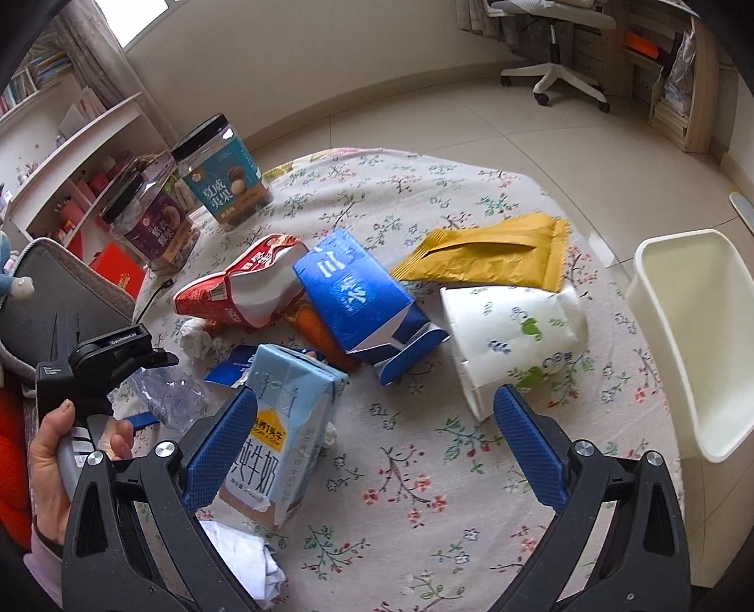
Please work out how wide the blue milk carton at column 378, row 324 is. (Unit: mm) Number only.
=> 56
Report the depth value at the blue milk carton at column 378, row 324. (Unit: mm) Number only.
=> 185
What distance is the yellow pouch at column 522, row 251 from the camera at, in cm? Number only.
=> 16.6
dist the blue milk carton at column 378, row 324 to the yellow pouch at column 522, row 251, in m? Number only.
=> 0.104
